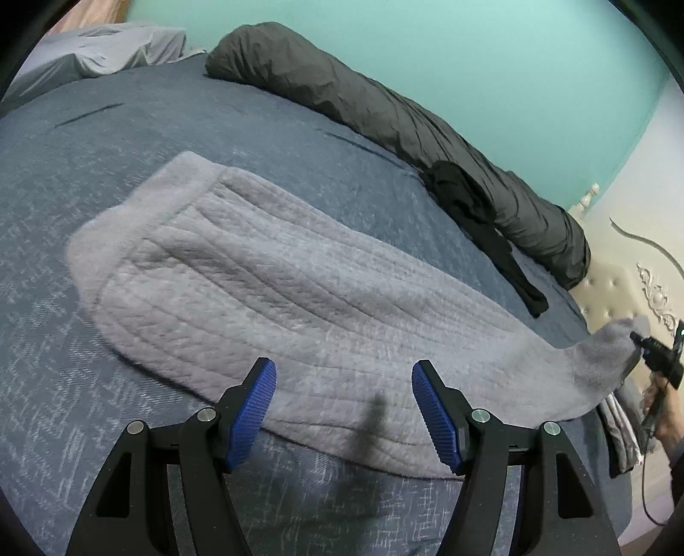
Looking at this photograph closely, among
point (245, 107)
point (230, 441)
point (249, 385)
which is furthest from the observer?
point (245, 107)

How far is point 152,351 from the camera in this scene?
4.04 inches

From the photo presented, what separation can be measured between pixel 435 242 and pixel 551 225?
30.68 inches

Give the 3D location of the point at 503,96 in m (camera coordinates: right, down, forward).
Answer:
(0.636, -0.771, 0.684)

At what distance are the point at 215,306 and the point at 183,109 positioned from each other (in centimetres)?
46.0

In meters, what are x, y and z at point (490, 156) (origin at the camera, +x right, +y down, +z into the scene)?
(0.618, -0.567, 0.874)

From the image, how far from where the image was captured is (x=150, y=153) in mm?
227

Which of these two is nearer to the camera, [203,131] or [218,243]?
[218,243]

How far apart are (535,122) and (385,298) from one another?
1.168 metres

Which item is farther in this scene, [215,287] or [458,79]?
[458,79]

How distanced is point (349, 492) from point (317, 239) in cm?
20.4

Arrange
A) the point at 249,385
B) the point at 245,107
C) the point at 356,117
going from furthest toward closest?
1. the point at 356,117
2. the point at 245,107
3. the point at 249,385

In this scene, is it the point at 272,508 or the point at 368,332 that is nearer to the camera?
the point at 272,508

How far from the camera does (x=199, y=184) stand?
16.2cm

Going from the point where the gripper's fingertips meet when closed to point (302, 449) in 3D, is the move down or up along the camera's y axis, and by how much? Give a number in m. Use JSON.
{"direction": "down", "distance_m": 0.064}

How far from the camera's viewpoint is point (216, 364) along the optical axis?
0.386 ft

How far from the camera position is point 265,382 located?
102mm

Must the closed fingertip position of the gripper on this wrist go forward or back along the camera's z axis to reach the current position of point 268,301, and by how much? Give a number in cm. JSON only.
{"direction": "forward", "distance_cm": 2.5}

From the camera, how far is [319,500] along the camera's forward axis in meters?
0.129

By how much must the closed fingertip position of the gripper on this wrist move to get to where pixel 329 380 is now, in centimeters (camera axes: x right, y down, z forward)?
(-0.7, 1.8, 2.5)

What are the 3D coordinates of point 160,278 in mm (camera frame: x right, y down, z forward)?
(-94, -7, 114)

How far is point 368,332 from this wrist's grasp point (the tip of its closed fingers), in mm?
69

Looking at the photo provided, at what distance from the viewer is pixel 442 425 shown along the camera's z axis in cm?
7.6

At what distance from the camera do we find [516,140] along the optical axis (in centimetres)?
80.2

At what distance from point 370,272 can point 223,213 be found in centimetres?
13.6

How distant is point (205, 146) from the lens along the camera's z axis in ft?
0.941

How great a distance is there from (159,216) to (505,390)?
0.346 metres
